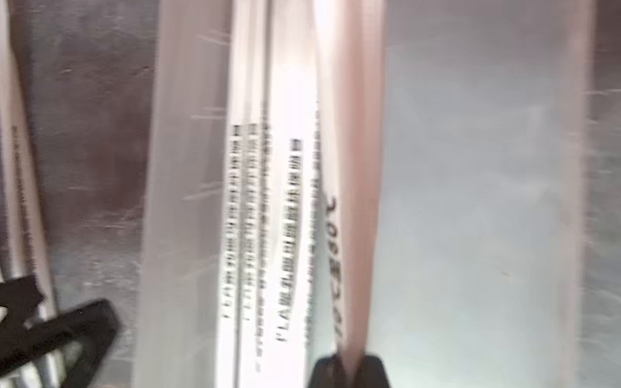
the storage box at (x=584, y=46) depth (from camera) = 19.9 centimeters.
closer: point (x=527, y=146) or point (x=198, y=63) = Point (x=527, y=146).
viewer distance to point (x=593, y=368) = 21.5 centimeters.
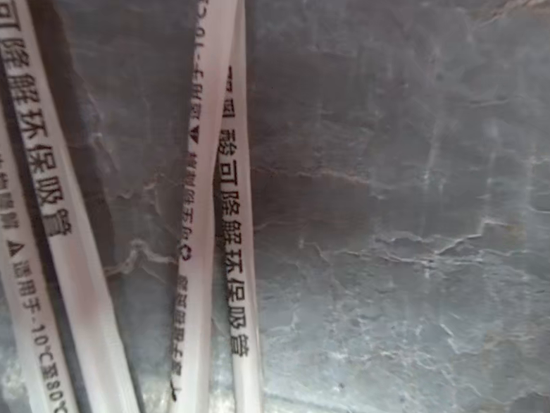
point (x=158, y=39) depth (from camera) = 12.7 centimeters.
closer: point (x=58, y=158) or point (x=535, y=85) = Point (x=58, y=158).
viewer distance to point (x=192, y=409) = 13.5 centimeters.
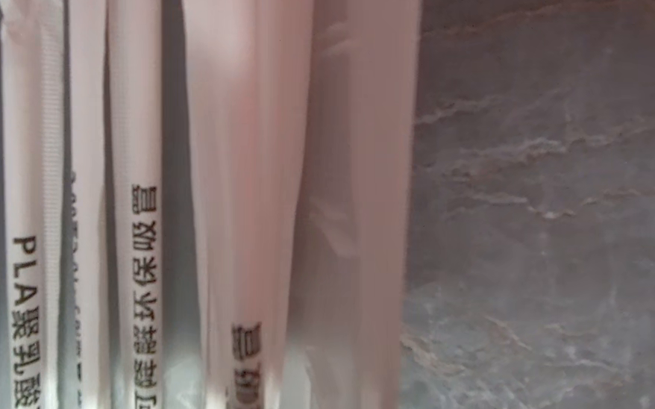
point (x=466, y=245) depth (from camera) = 13.9 centimeters.
closer: point (x=13, y=200) or point (x=632, y=255) = Point (x=13, y=200).
viewer distance to point (x=619, y=212) = 14.7 centimeters.
